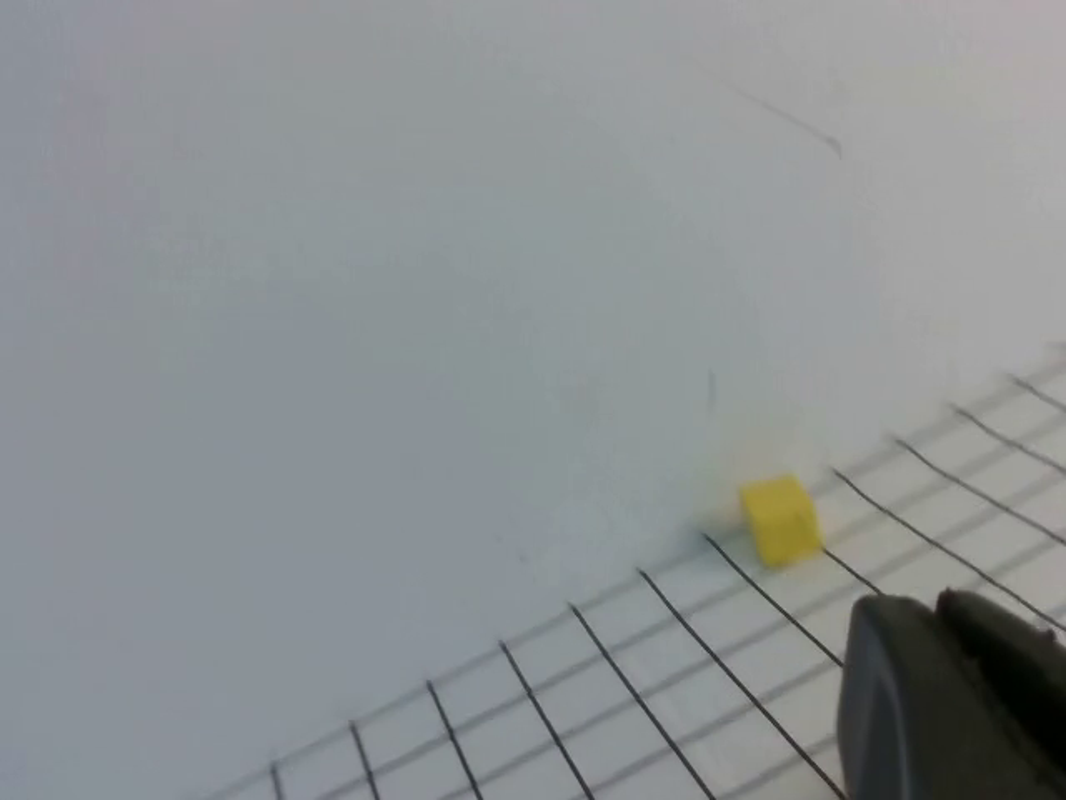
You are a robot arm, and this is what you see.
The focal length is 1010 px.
Please tell me the depth of the yellow cube as seen from the camera. Roughly is fine. Reply in plain English. I'd estimate 61 centimeters.
Judging by the image, how wide do you think the yellow cube is? Roughly is fine. Reply in plain English. About 4 centimeters across.
